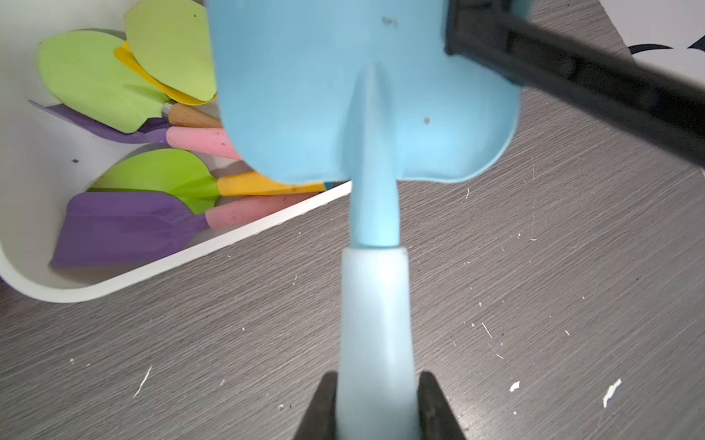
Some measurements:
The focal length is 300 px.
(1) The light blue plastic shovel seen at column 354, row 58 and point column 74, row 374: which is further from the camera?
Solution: point column 74, row 374
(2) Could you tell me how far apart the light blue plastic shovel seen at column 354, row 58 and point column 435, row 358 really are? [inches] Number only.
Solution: 10.8
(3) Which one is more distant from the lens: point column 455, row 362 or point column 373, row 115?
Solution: point column 455, row 362
